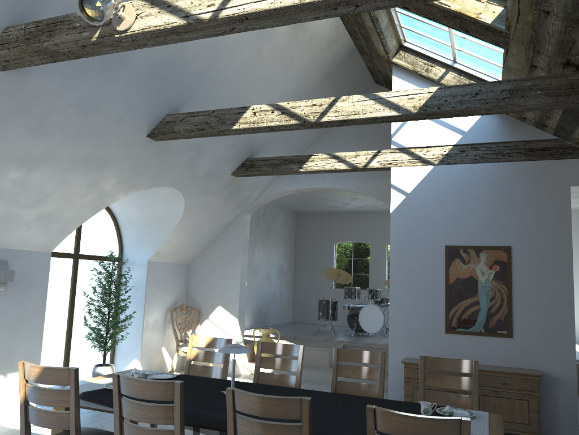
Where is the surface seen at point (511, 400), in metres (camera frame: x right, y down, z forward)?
(2.36, 1.94, 5.33)

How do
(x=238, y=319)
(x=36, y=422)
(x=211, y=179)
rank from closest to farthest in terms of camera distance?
1. (x=36, y=422)
2. (x=211, y=179)
3. (x=238, y=319)

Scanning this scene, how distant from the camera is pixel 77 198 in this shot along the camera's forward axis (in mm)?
5614

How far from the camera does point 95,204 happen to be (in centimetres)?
591

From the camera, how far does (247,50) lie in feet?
18.1

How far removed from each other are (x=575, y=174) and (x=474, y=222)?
1.20m

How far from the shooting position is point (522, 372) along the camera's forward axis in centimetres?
531

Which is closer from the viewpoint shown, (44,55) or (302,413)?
(302,413)

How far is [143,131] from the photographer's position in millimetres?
5452

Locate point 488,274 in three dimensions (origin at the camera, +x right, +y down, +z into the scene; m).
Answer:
(2.34, 0.67, 5.89)

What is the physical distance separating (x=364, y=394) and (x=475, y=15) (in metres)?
3.37

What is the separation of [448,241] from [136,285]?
4.70 m

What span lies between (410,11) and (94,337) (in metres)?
5.61

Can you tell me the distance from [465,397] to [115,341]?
5630 millimetres

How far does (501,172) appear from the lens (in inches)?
236

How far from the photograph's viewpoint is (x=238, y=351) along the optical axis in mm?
3566

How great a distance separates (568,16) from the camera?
3513 millimetres

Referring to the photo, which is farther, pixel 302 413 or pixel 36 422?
pixel 36 422

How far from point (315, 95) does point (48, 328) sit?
483cm

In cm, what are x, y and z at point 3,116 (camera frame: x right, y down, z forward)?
(-241, -84, 421)

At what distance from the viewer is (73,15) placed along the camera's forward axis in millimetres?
3416

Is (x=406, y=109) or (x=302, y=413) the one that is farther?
(x=406, y=109)

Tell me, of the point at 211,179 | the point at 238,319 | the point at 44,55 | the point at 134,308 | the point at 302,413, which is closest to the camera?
the point at 302,413
